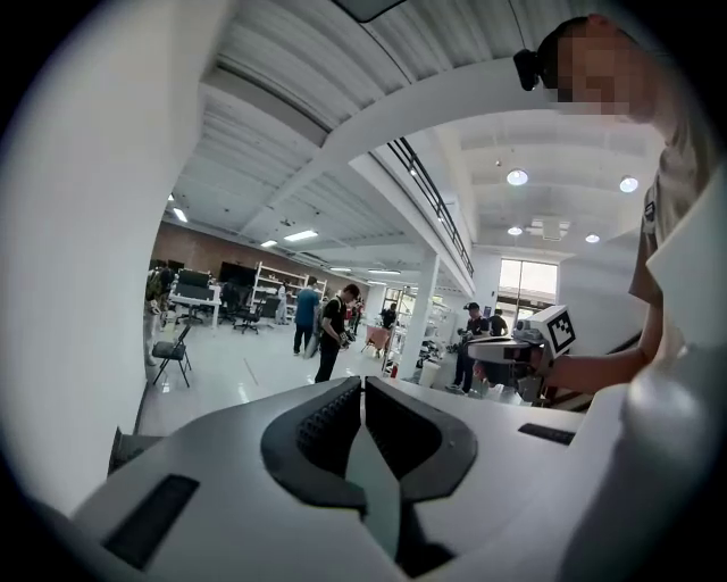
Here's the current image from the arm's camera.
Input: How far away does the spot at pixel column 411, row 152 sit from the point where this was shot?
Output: Approximately 2.3 meters
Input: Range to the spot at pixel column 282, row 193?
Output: Approximately 2.1 meters
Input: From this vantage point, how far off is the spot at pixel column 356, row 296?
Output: Approximately 2.4 meters
